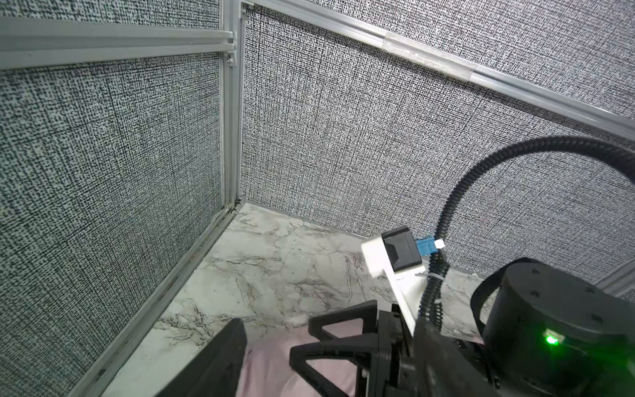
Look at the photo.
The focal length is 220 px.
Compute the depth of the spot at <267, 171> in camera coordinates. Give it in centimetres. approximately 66.3 cm
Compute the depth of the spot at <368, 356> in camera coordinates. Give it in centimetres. approximately 16.7 cm
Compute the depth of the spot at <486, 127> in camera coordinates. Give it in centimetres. approximately 52.0 cm
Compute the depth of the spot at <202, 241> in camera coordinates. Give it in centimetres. approximately 57.7 cm
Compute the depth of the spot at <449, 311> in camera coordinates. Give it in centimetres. approximately 57.5 cm
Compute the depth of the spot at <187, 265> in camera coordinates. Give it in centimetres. approximately 50.9 cm
